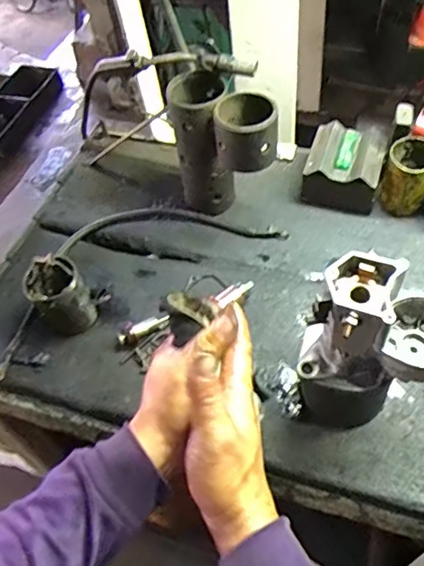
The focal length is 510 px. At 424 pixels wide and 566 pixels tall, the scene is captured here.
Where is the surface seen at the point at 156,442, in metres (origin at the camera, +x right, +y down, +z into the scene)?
(-0.043, 0.124, 0.412)

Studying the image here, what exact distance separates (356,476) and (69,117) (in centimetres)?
248.1

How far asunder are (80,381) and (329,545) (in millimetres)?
872

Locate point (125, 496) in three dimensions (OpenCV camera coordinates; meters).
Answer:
(-0.067, 0.164, 0.413)

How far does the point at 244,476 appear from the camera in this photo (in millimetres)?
361

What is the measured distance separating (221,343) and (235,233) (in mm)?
473

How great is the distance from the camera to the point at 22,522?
396 mm

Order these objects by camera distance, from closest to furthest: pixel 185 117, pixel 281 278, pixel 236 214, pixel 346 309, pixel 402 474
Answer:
pixel 346 309, pixel 402 474, pixel 185 117, pixel 281 278, pixel 236 214

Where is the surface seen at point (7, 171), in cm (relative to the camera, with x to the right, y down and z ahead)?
(-107.3, -58.6, 268.9)

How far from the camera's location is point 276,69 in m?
0.972

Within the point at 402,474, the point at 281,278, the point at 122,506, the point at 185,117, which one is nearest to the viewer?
the point at 122,506

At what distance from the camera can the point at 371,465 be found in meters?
0.642

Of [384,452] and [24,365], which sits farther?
[24,365]

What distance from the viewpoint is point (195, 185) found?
85.7 centimetres

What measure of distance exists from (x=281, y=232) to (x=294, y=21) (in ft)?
1.334

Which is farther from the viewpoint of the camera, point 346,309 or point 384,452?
point 384,452

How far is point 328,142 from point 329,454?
19.16 inches

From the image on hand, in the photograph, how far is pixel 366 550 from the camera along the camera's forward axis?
4.108ft

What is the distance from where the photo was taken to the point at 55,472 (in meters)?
0.430

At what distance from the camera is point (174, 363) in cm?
42.8

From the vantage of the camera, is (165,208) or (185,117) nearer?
(185,117)

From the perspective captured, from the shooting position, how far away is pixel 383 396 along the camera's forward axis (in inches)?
25.92

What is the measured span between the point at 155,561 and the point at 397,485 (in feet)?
2.869
